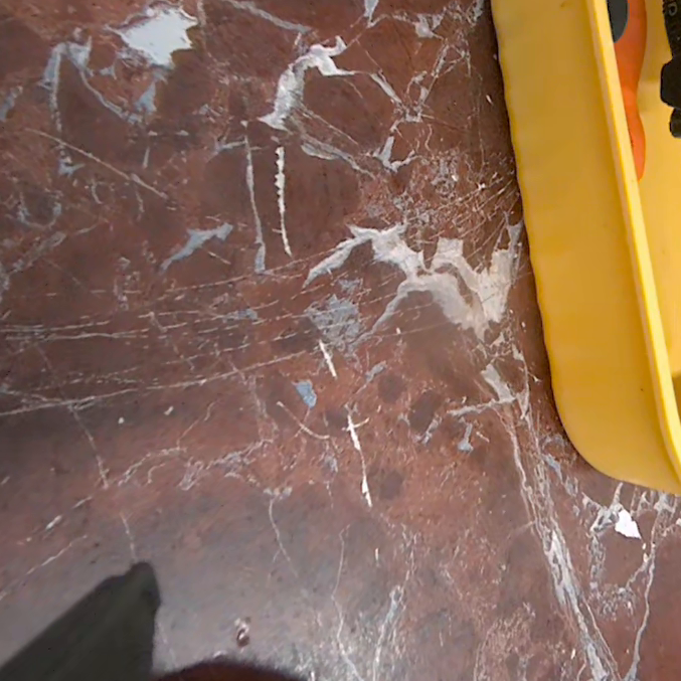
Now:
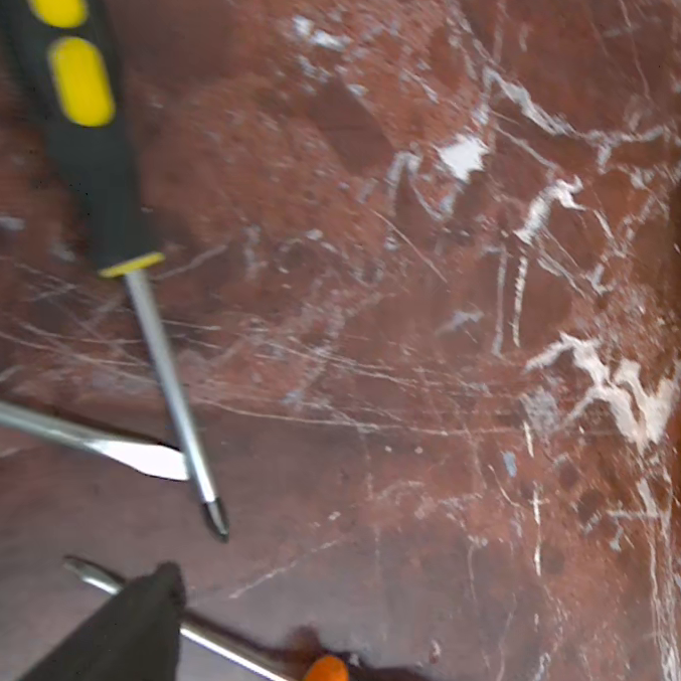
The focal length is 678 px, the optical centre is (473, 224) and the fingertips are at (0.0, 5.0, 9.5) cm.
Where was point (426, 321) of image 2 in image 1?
[145, 253]
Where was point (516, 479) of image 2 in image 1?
[319, 408]
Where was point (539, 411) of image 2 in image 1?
[337, 324]
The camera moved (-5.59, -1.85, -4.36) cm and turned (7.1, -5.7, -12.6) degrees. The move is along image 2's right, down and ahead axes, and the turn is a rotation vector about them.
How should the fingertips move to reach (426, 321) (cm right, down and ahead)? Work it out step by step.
Same point in image 1: (145, 253)
Lens distortion: small
Without the rotation = (145, 253) rotated by (-7.1, 5.7, 12.6) degrees = (215, 271)
Shift in x = 215 − 426 = -211 px
Pixels from centre = 215 − 473 = -258 px
Depth = (focal length × move right − pixels from centre × move ahead) / shift = (678 × (-5.59) − (-258) × (-4.36)) / (-211) = (-3790.02 − 1124.88) / (-211) = -4914.9 / (-211) = 23.3 cm
Right of the camera ≈ -1.6 cm
Down from the camera ≈ 3.1 cm
From the fingertips = (right, down, depth) − fingertips = (-1.6, 3.1, 23.3) − (0.0, 5.0, 9.5) = (-1.6, -1.9, 13.8) cm
Between the fingers? no
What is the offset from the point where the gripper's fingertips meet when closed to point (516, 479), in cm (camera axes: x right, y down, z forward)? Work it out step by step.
Same point in image 1: (319, 408)
Lens distortion: small
Without the rotation = (319, 408) rotated by (-7.1, 5.7, 12.6) degrees = (337, 464)
Shift in x = 337 − 516 = -179 px
Pixels from centre = 337 − 473 = -136 px
Depth = (focal length × move right − pixels from centre × move ahead) / shift = (678 × (-5.59) − (-136) × (-4.36)) / (-179) = (-3790.02 − 592.96) / (-179) = -4382.98 / (-179) = 24.5 cm
Right of the camera ≈ 1.6 cm
Down from the camera ≈ 8.6 cm
From the fingertips = (right, down, depth) − fingertips = (1.6, 8.6, 24.5) − (0.0, 5.0, 9.5) = (1.6, 3.6, 15.0) cm
Between the fingers? no
